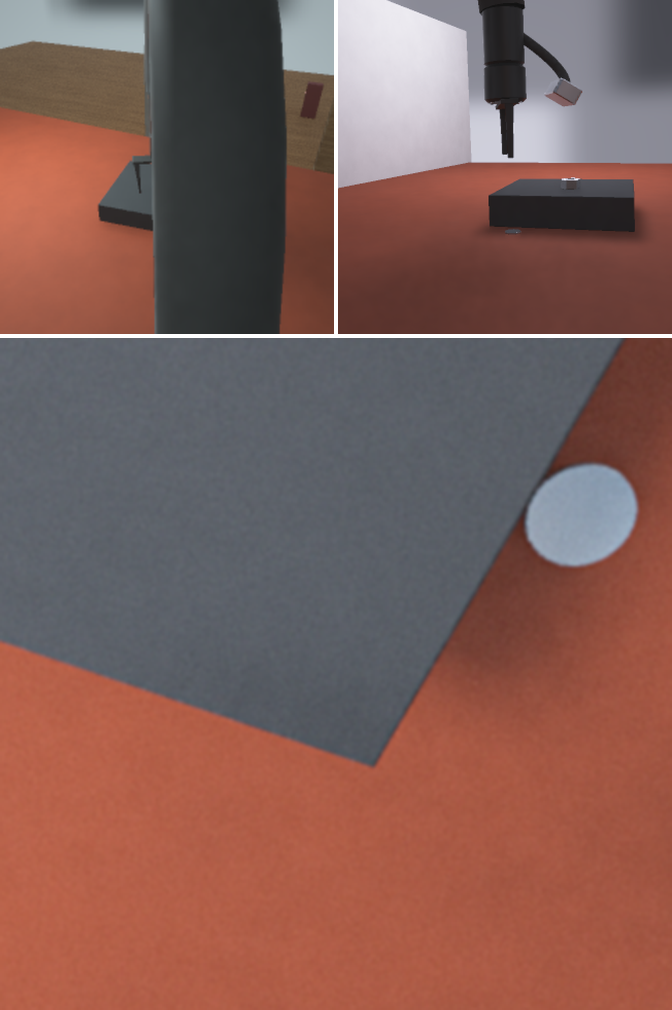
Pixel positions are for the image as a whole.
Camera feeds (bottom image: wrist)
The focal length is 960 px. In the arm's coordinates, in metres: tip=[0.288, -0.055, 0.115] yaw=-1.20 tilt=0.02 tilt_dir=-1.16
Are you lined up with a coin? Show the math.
Coin: pixel (580, 512)
Where the gripper would land: (242, 610)
Offset right in the picture ≈ 0.062 m
Offset up in the picture ≈ 0.000 m
Picture right, in the arm's axes = (cos(yaw), sin(yaw)) = (cos(-1.20), sin(-1.20)) = (0.362, -0.932)
Picture up, in the arm's axes = (-sin(yaw), cos(yaw)) = (0.932, 0.362)
Move = offset right × picture right + offset up × picture up = 0.062 × (0.362, -0.932) + 0.000 × (0.932, 0.362) = (0.022, -0.058) m
Target = tip + move = (0.288, -0.055) + (0.022, -0.058) = (0.310, -0.113) m
Distance to move = √(0.022² + (-0.058)²) = 0.062 m
Lined up (within 0.02 m)? 0.062 ≥ 0.02, so no
